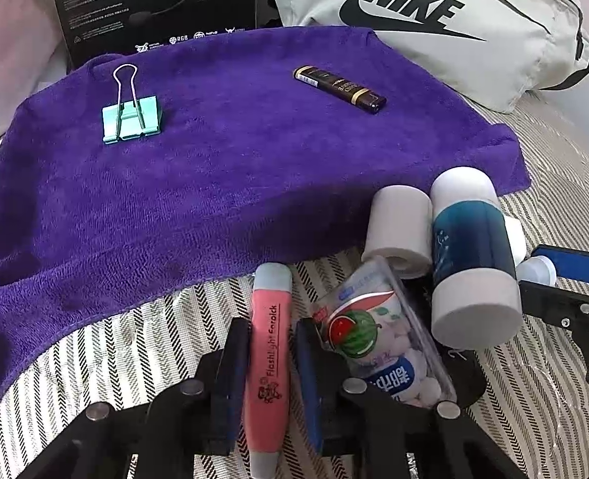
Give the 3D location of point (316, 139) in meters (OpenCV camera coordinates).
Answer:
(0.015, -0.065, 0.194)

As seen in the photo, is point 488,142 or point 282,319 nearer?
point 282,319

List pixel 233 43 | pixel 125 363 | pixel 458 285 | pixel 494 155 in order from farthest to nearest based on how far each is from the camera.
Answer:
1. pixel 233 43
2. pixel 494 155
3. pixel 125 363
4. pixel 458 285

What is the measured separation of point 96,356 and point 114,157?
0.128m

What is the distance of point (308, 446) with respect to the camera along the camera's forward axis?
0.100 meters

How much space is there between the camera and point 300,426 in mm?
105

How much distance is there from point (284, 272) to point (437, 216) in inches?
2.72

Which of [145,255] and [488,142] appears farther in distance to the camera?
[488,142]

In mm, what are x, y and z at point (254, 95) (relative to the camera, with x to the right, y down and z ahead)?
(-29, -112, 221)

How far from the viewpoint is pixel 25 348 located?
0.332 feet

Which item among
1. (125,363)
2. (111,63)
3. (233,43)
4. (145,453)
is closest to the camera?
(145,453)

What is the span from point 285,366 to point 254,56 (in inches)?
10.06

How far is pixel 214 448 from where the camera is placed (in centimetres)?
6.0

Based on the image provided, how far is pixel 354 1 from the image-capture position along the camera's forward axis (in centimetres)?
24.1

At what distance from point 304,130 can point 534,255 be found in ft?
0.558

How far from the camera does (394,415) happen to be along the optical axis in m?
0.064

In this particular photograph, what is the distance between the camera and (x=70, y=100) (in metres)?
0.189

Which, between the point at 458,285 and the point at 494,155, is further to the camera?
the point at 494,155

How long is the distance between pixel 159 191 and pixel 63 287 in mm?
81

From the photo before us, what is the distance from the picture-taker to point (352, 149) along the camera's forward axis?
191 mm

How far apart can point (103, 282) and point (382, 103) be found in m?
0.222

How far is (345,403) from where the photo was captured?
7.1cm

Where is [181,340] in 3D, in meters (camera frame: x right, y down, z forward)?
(-0.048, 0.043, 0.121)
